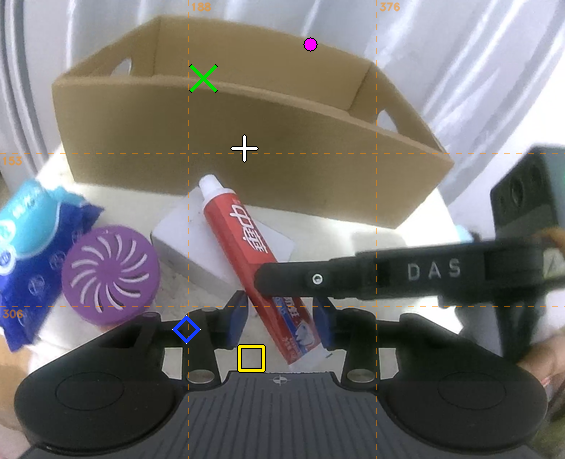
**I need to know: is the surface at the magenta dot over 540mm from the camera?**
no

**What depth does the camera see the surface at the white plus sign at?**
214mm

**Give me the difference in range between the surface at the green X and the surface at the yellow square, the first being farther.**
207mm

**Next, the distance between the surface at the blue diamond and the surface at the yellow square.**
126mm

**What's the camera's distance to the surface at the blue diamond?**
85mm

